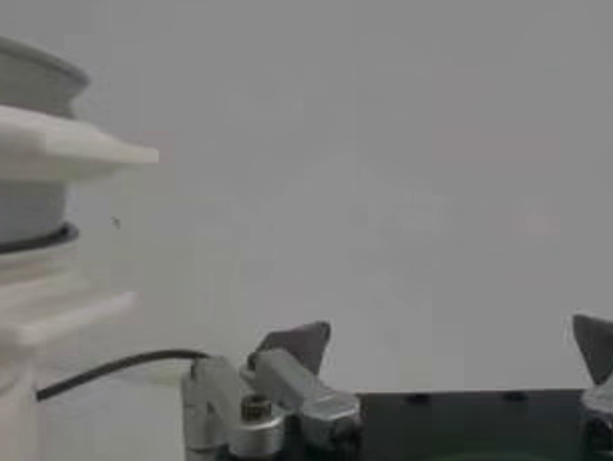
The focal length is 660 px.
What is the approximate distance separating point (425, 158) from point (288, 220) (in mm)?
122

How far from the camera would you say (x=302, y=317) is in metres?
0.56

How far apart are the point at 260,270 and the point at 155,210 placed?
9.8 centimetres

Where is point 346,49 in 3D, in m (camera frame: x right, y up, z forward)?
(0.033, 0.147, 0.534)

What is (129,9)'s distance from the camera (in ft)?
1.86

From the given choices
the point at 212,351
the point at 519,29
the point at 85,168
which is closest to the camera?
the point at 85,168

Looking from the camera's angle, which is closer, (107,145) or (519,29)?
(107,145)

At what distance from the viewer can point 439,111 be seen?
0.52 meters

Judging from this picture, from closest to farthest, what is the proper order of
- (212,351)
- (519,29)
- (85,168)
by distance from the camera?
(85,168) < (519,29) < (212,351)

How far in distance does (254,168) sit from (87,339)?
198 millimetres

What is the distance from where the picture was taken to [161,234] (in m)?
0.57

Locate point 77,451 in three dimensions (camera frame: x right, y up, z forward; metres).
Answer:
(-0.140, -0.138, 0.458)

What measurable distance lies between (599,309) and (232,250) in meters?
0.30

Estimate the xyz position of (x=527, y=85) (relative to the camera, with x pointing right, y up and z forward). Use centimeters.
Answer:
(17.8, 11.7, 50.9)

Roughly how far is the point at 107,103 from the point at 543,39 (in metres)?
0.36

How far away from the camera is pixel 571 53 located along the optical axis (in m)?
0.50

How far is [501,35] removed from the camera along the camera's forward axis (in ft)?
1.67

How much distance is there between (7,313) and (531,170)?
1.323 ft

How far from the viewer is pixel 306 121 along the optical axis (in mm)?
544

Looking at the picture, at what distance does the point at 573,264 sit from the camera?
1.687ft

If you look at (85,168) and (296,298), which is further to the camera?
(296,298)

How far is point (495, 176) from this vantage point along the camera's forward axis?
520 mm

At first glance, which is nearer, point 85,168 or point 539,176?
point 85,168
